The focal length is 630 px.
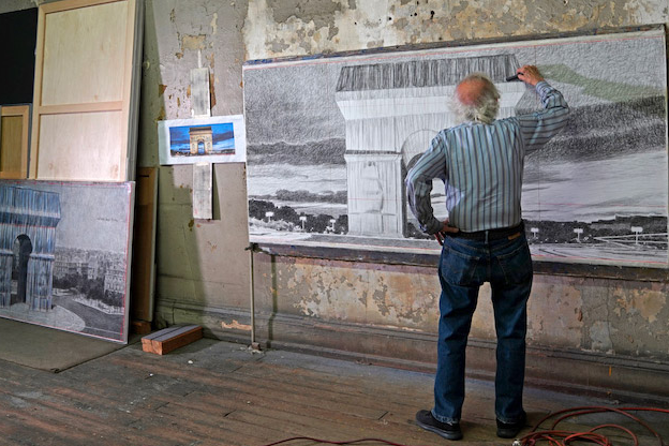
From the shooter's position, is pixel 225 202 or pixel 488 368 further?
pixel 225 202

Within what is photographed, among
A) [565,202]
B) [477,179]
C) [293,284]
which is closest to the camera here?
[477,179]

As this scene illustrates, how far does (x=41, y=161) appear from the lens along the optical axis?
4.62m

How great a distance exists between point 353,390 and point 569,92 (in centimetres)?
181

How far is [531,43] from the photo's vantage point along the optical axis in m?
3.02

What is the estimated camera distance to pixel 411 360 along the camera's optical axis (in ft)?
11.4

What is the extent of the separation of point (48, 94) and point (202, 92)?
4.46 ft

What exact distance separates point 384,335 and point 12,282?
292 cm

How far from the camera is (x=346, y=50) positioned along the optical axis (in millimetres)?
3513

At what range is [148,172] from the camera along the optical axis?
4.33 meters

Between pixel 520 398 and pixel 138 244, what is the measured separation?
2.77m

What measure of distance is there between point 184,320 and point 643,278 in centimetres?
281

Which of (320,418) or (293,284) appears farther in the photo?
(293,284)

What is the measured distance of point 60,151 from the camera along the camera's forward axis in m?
4.51

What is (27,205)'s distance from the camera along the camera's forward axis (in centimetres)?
466

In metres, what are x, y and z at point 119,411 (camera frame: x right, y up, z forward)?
(-1.05, -0.92, 3.06)

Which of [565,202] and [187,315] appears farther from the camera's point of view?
[187,315]

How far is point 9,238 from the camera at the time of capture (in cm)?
473

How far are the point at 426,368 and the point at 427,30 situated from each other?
71.2 inches

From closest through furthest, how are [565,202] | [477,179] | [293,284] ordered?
[477,179] → [565,202] → [293,284]

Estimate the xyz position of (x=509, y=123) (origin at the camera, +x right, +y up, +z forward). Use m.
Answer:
(0.73, 0.41, 2.61)

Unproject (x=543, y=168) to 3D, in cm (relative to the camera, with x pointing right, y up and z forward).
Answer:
(102, 26, 306)

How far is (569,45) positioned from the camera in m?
2.94
